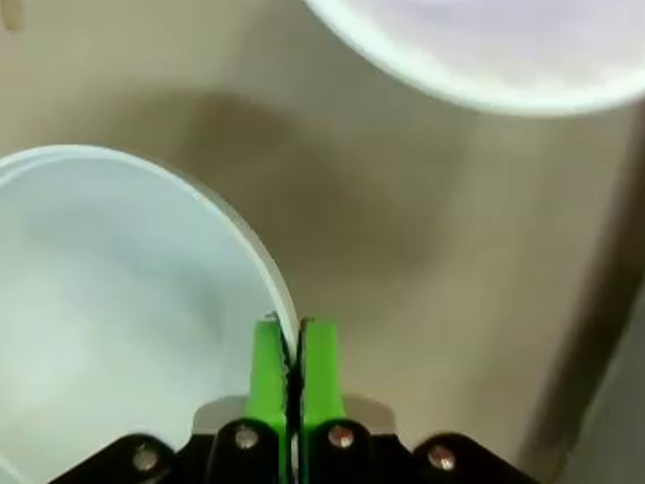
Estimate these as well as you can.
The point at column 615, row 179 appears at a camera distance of 0.218 meters.
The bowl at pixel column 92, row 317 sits 0.188 meters from the camera.
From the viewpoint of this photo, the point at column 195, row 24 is 0.203 meters away.
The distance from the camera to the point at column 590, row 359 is 0.246 meters.
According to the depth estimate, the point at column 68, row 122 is 0.217 meters from the camera.
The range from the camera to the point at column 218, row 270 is 0.178 meters.
